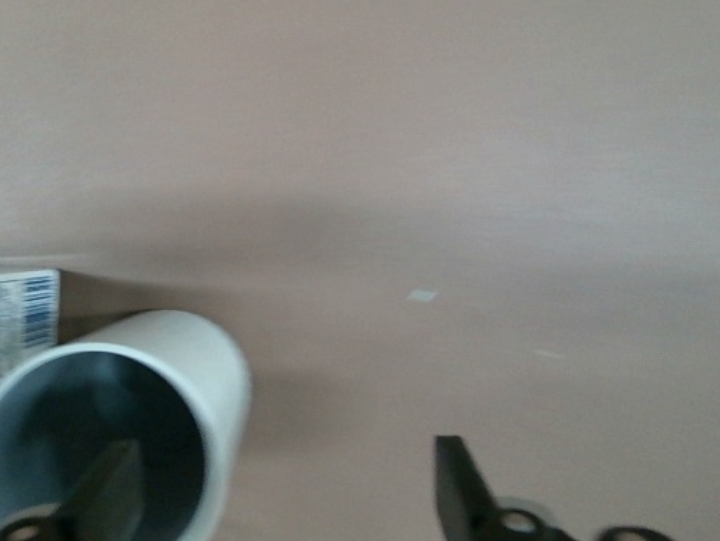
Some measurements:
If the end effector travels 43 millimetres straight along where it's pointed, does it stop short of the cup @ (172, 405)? yes
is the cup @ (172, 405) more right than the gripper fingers no
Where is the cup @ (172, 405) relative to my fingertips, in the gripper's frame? 59 millimetres left / 22 millimetres down / 91 millimetres forward
